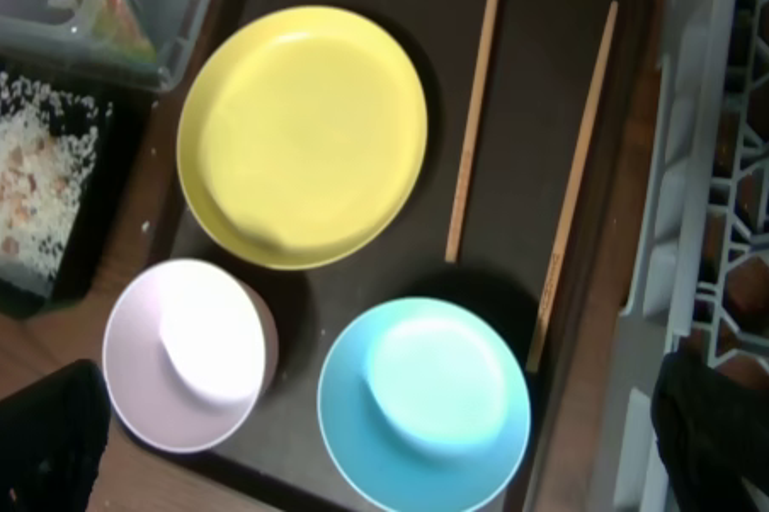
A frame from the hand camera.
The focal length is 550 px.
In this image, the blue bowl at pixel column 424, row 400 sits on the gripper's right.
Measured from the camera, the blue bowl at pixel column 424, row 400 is 35 cm away.
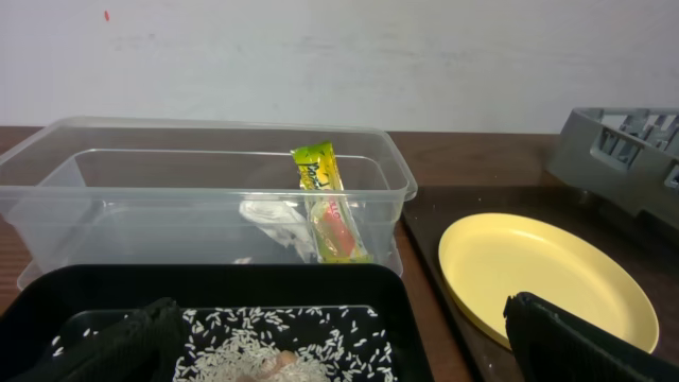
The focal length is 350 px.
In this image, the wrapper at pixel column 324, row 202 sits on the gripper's left.
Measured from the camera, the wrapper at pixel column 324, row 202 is 26 cm away.
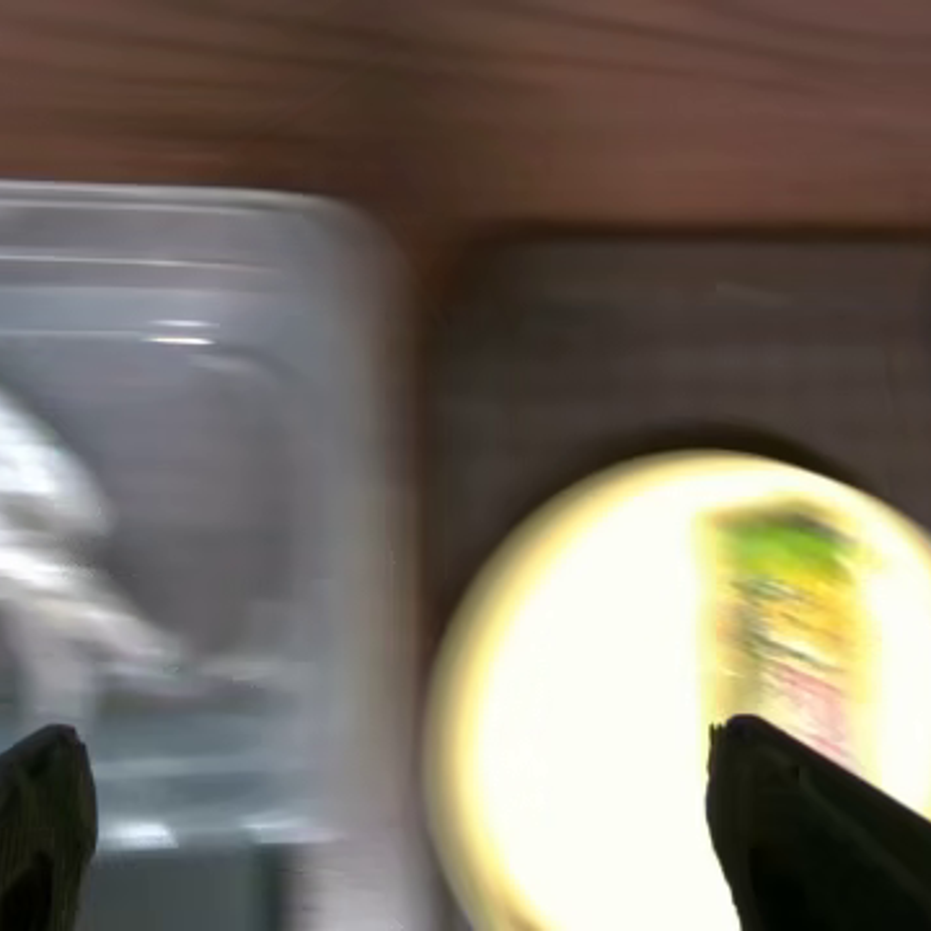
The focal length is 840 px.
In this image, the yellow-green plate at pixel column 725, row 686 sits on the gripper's right.
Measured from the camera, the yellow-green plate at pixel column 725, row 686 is 28 cm away.
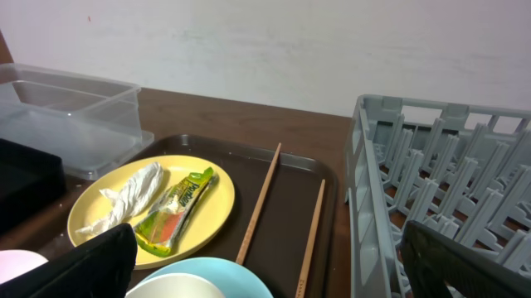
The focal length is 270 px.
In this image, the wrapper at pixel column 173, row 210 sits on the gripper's left.
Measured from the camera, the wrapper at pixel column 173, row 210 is 32 cm away.
